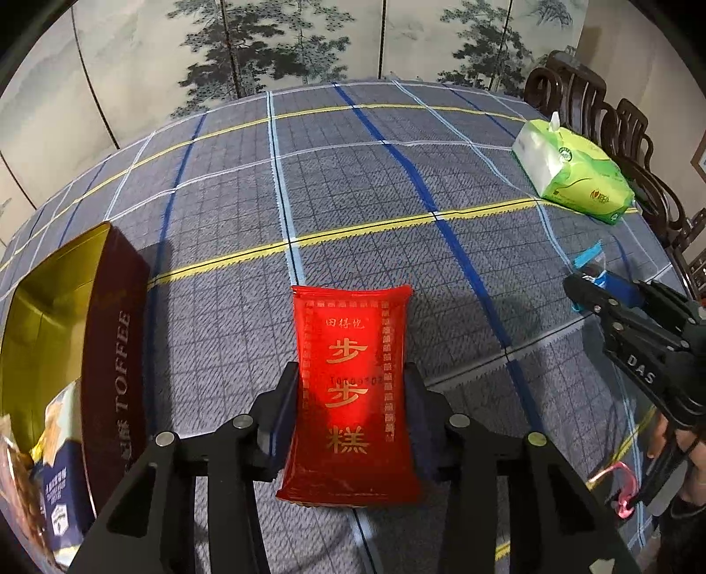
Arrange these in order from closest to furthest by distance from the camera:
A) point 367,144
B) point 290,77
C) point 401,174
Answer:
point 401,174
point 367,144
point 290,77

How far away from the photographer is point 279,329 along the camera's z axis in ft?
0.467

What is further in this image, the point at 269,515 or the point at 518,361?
the point at 518,361

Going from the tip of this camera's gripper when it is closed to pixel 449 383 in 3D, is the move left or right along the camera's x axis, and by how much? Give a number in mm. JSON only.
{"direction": "right", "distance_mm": 50}

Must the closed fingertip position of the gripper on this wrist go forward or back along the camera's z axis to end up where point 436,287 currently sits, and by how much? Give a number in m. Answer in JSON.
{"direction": "forward", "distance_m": 0.025}

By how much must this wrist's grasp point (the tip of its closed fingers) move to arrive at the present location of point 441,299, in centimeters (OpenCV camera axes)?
(5.2, -3.5, 2.1)

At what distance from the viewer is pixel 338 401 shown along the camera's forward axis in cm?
10.3

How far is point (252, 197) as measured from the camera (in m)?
0.193

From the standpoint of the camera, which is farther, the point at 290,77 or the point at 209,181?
the point at 290,77

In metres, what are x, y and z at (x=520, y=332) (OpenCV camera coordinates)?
(0.101, 0.019, 0.141)

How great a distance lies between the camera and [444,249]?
169 millimetres

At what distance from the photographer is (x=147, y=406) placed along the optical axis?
0.379 feet

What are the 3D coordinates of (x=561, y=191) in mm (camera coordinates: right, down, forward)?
(199, -103, 185)

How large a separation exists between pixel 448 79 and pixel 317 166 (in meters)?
1.005

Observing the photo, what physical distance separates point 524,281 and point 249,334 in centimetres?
17.6

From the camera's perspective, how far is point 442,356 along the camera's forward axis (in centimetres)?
13.6

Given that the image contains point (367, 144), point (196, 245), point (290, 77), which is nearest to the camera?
point (196, 245)

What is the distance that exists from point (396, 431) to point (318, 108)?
1.144ft

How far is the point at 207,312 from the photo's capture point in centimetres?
14.6

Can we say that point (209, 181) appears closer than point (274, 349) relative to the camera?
No

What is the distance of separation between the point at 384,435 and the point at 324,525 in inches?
2.32

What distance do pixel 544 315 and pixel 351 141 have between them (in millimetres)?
226

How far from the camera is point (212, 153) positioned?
0.763 ft

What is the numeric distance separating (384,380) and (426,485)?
0.197 feet

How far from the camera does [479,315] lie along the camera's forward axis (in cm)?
14.7

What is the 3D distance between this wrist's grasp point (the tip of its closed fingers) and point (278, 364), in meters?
0.038

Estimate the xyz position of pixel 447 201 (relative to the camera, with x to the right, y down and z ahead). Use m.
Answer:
(0.074, -0.076, 0.192)
